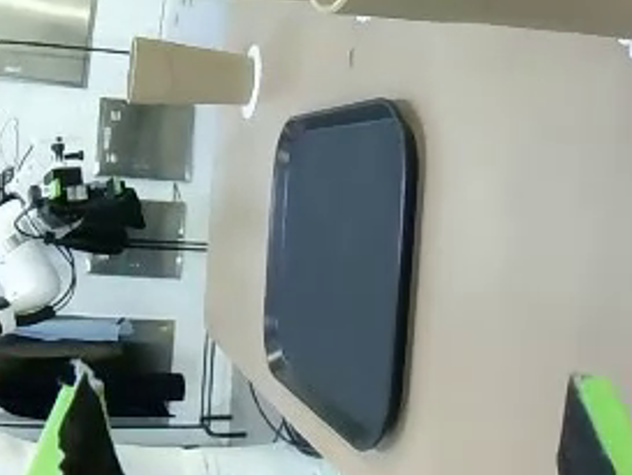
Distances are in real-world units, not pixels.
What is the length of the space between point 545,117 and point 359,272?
26.5 centimetres

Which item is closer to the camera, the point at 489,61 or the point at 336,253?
the point at 489,61

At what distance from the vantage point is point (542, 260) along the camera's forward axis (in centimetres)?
42.4

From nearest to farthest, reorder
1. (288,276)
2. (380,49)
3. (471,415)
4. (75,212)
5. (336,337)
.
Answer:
(471,415)
(380,49)
(336,337)
(288,276)
(75,212)

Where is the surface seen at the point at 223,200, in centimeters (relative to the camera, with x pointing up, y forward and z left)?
(5.2, 119.9, 13.3)

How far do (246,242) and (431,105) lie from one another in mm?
519

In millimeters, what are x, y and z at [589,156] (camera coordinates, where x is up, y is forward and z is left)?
(38, 391, -132)

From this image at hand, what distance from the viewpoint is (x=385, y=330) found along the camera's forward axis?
0.608 metres

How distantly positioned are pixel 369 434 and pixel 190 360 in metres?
4.002

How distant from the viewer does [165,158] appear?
4.418 metres

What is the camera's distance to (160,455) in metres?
1.093

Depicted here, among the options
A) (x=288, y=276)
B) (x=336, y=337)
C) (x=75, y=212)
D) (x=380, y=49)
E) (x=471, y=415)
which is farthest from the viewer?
(x=75, y=212)

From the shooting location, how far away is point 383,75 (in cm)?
64.8

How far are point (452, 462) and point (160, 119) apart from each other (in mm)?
4074

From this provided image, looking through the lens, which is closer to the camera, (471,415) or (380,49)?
(471,415)

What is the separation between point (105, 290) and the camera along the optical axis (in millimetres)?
4409

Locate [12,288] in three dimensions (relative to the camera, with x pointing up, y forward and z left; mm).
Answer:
(-89, 1318, 497)

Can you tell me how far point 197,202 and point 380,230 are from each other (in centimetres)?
391.2

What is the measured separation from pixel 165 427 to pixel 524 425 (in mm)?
4262

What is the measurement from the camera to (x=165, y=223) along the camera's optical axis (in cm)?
444.3

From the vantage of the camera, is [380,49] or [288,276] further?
[288,276]

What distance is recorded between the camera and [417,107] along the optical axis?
1.910 feet

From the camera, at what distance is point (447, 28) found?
0.540 metres
